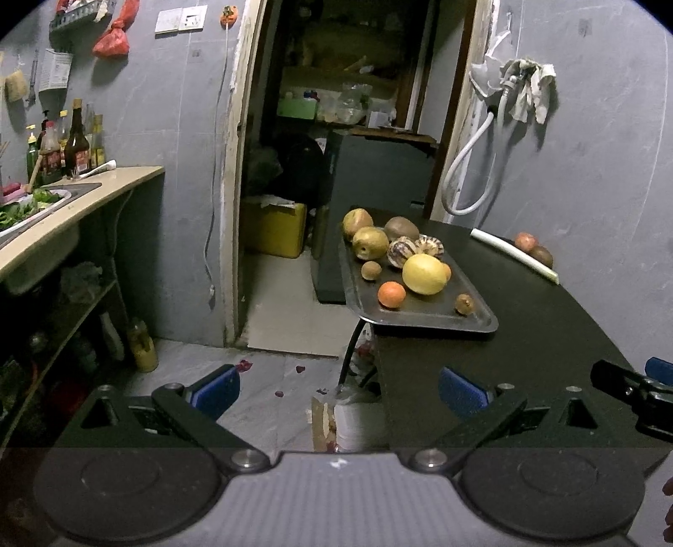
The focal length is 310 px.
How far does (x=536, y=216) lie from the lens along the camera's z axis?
2.270ft

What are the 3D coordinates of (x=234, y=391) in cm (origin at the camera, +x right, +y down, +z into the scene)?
(-4.6, 4.3, 12.4)

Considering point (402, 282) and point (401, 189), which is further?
point (401, 189)

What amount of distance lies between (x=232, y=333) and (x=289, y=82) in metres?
1.695

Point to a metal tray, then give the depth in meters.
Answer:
(483, 324), 0.383 meters

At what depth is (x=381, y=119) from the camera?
1881 mm

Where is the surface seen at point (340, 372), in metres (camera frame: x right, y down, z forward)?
(-0.006, 0.336, 1.277)

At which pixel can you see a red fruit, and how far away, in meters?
(525, 242), 0.668 meters

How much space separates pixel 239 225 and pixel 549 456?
3.831ft

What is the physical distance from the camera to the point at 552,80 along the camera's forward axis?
21.88 inches

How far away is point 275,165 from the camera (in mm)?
1686

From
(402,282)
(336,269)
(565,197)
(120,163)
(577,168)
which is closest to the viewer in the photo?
(402,282)

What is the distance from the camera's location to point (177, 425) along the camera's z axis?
0.068 metres

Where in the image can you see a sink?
[50,210]

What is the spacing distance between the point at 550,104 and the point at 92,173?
137.4 cm

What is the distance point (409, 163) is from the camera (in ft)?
4.229

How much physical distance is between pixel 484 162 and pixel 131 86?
1215 millimetres

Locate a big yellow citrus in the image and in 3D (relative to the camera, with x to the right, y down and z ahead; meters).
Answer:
(424,274), at (0.109, -0.023, 0.404)

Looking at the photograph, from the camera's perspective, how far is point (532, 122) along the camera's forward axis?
0.678m

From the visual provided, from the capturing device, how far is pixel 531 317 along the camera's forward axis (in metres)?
0.436

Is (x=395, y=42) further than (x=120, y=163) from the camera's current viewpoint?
Yes
